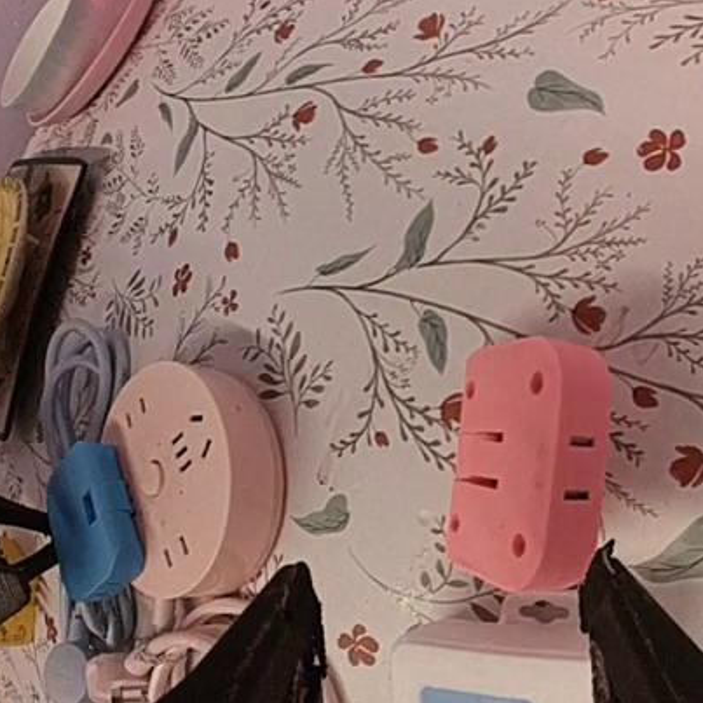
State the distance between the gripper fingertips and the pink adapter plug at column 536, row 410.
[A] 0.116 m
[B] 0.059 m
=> [B] 0.059 m
